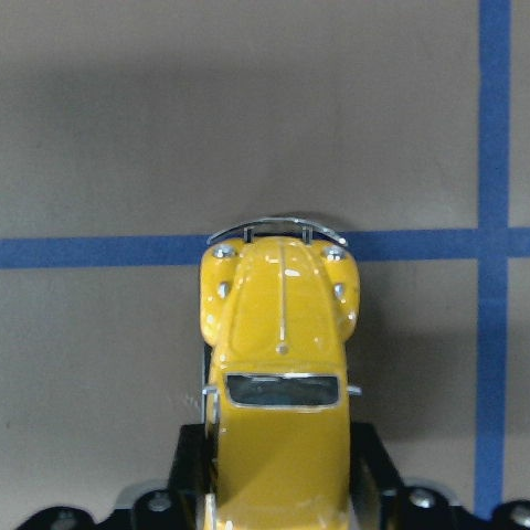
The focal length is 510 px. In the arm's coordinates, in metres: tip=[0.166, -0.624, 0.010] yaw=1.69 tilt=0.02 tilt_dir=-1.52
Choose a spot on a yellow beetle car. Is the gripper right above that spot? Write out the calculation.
Yellow beetle car: at (279, 281)
Going straight down, the gripper lands at: (281, 450)
Offset right in the picture ≈ -0.002 m
Offset up in the picture ≈ 0.055 m
Picture right, in the arm's axes = (cos(yaw), sin(yaw)) = (cos(1.69), sin(1.69)) = (-0.119, 0.993)
Picture up, in the arm's axes = (-sin(yaw), cos(yaw)) = (-0.993, -0.119)
Move = offset right * picture right + offset up * picture up = -0.002 * (-0.119, 0.993) + 0.055 * (-0.993, -0.119) = (-0.054, -0.009) m
Goal = tip + move = (0.166, -0.624) + (-0.054, -0.009) = (0.112, -0.633) m
Distance to move = sqrt((-0.054)^2 + (-0.009)^2) = 0.055 m
Lined up (within 0.02 m)? 0.055 >= 0.02, so no
